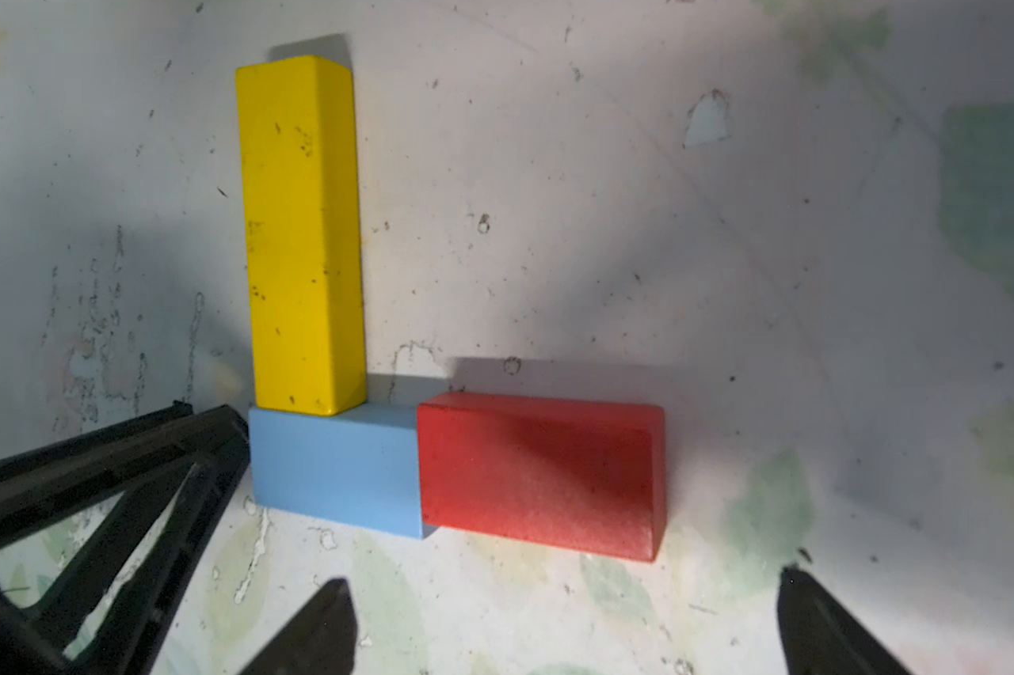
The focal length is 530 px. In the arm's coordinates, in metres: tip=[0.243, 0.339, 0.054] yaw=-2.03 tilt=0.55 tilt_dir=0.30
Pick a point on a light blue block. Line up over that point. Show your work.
Light blue block: pixel (332, 474)
Spot straight below the gripper: (596, 524)
Error right in the picture ≈ -0.075 m
Error up in the picture ≈ -0.001 m
Picture right, in the arm's axes = (cos(yaw), sin(yaw)) = (cos(-2.03), sin(-2.03)) = (-0.443, -0.896)
Picture up, in the arm's axes = (-sin(yaw), cos(yaw)) = (0.896, -0.443)
Move = error right * picture right + error up * picture up = -0.075 * (-0.443, -0.896) + (-0.001) * (0.896, -0.443) = (0.032, 0.068) m
New position = tip + move = (0.243, 0.339) + (0.032, 0.068) = (0.275, 0.407) m
Length of the move = sqrt(0.032^2 + 0.068^2) = 0.075 m
Lined up before the move (within 0.02 m)? 0.075 >= 0.02, so no
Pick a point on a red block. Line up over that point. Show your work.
Red block: pixel (539, 474)
Spot straight below the gripper: (596, 524)
Error right in the picture ≈ -0.013 m
Error up in the picture ≈ 0.008 m
Picture right, in the arm's axes = (cos(yaw), sin(yaw)) = (cos(-2.03), sin(-2.03)) = (-0.443, -0.896)
Picture up, in the arm's axes = (-sin(yaw), cos(yaw)) = (0.896, -0.443)
Move = error right * picture right + error up * picture up = -0.013 * (-0.443, -0.896) + 0.008 * (0.896, -0.443) = (0.013, 0.008) m
New position = tip + move = (0.243, 0.339) + (0.013, 0.008) = (0.256, 0.347) m
Length of the move = sqrt(0.013^2 + 0.008^2) = 0.015 m
Lined up before the move (within 0.02 m)? 0.015 < 0.02, so yes
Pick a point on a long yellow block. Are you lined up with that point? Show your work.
Long yellow block: pixel (299, 235)
Spot straight below the gripper: (596, 524)
Error right in the picture ≈ -0.083 m
Error up in the picture ≈ 0.059 m
Picture right, in the arm's axes = (cos(yaw), sin(yaw)) = (cos(-2.03), sin(-2.03)) = (-0.443, -0.896)
Picture up, in the arm's axes = (-sin(yaw), cos(yaw)) = (0.896, -0.443)
Move = error right * picture right + error up * picture up = -0.083 * (-0.443, -0.896) + 0.059 * (0.896, -0.443) = (0.090, 0.048) m
New position = tip + move = (0.243, 0.339) + (0.090, 0.048) = (0.333, 0.387) m
Length of the move = sqrt(0.090^2 + 0.048^2) = 0.102 m
Lined up (within 0.02 m)? 0.102 >= 0.02, so no
